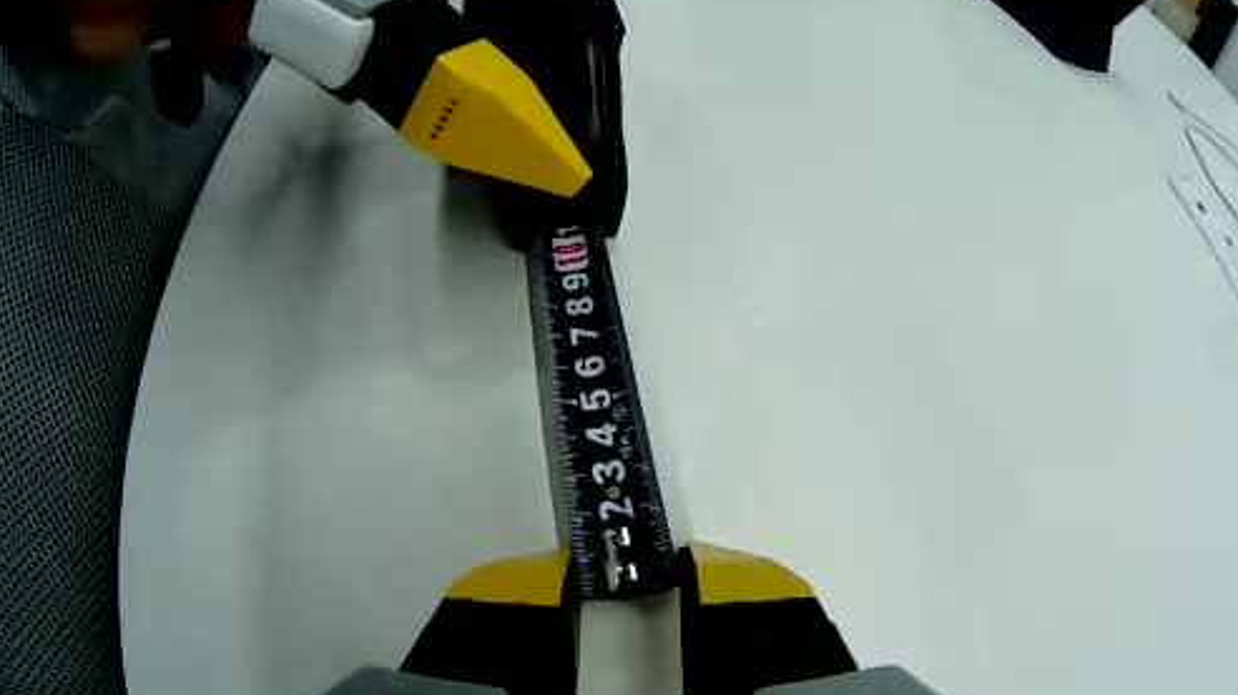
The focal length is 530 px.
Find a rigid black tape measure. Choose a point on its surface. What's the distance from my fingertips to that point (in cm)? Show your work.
Where the fingertips would meet: at (628, 543), depth ≈ 12.5 cm
Rigid black tape measure: at (601, 460), depth ≈ 12.5 cm
Ahead = object depth - fingertip depth = 12.5 - 12.5 = 0.0 cm
Right of the fingertips ≈ -0.7 cm
Down from the fingertips ≈ -2.3 cm
Distance = √(ahead² + right² + down²) = √(0.0² + (-0.7)² + (-2.3)²) = 2.4 cm
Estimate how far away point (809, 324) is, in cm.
15.9
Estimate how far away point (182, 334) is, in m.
0.165
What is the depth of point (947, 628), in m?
0.106
